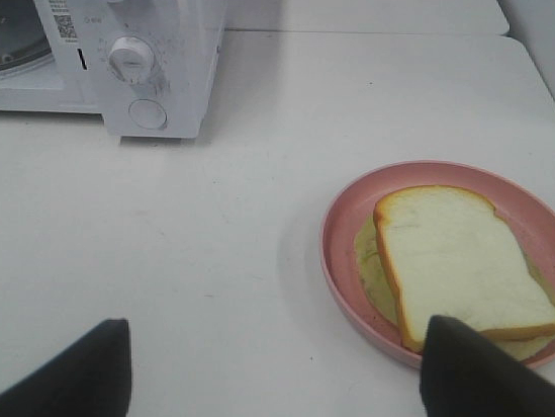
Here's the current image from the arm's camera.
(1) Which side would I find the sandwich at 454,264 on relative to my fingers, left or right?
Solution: Right
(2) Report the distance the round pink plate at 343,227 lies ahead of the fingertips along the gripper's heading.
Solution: ~0.312 m
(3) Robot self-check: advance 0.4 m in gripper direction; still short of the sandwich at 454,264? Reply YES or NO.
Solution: NO
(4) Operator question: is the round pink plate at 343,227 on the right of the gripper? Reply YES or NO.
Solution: YES
